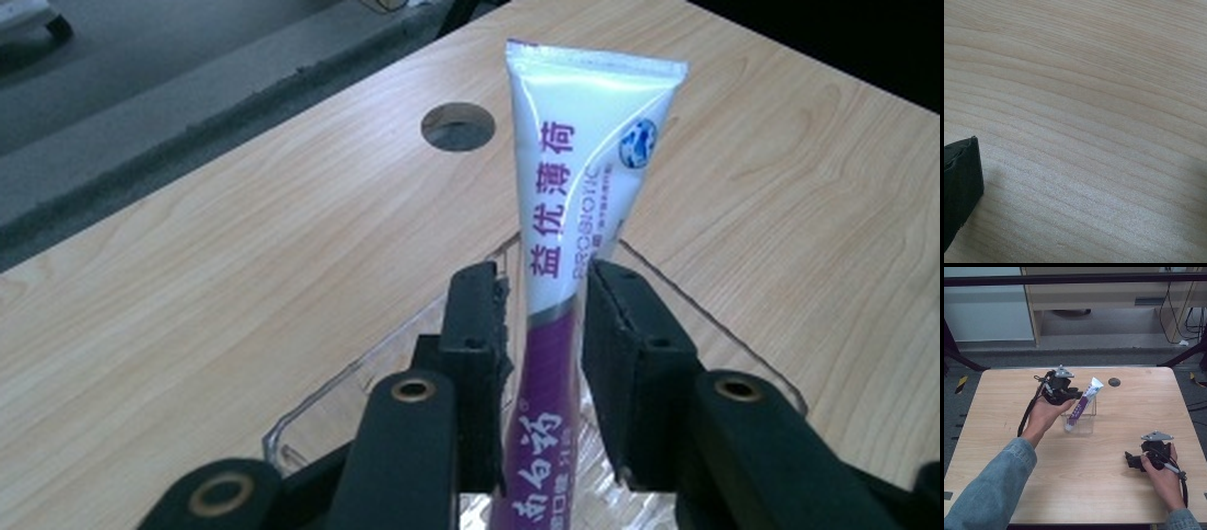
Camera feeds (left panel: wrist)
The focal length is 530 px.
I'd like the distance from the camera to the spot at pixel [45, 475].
0.23 metres, roughly.

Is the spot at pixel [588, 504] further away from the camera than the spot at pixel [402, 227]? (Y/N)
N.

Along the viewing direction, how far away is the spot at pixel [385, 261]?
0.29 metres from the camera.

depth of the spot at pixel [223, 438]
0.24 metres or so.

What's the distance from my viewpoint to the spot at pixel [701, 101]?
I'd say 0.37 metres.

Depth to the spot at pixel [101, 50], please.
1.44 metres or so.

